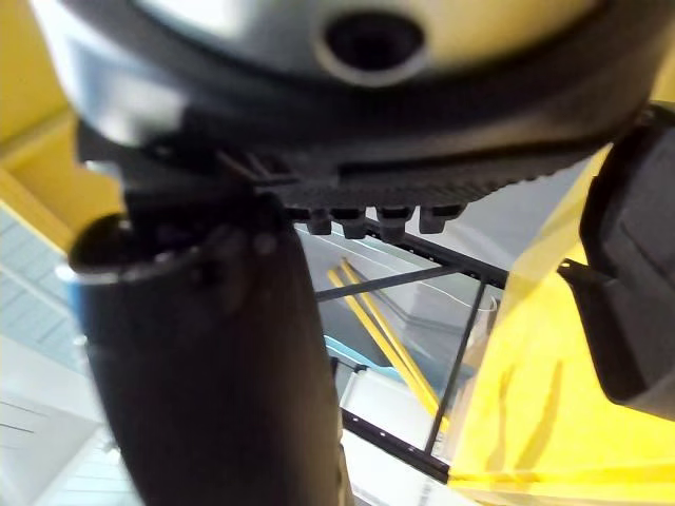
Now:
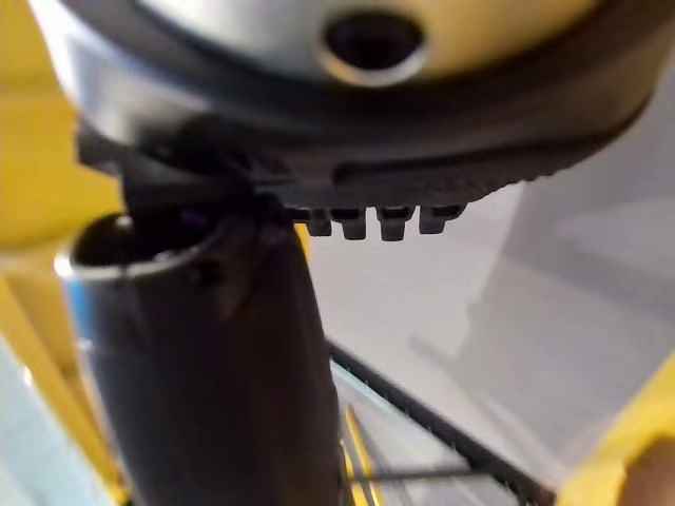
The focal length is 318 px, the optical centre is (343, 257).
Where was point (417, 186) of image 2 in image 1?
on the gripper
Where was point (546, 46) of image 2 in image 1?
on the gripper
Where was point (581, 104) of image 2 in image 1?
on the gripper
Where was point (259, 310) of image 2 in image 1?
on the gripper
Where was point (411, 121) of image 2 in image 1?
on the gripper
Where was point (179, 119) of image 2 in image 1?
on the gripper
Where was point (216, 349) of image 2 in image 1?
on the gripper
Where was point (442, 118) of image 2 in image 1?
on the gripper
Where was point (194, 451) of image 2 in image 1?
on the gripper
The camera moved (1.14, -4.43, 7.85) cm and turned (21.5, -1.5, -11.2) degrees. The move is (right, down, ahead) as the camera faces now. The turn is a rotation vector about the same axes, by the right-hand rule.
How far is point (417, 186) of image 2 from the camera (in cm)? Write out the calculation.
Match in image 1: it moves with the camera, so can't triangulate
Depth ≈ 6.8 cm
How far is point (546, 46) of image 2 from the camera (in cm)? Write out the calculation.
Match in image 1: it moves with the camera, so can't triangulate
Depth ≈ 4.5 cm
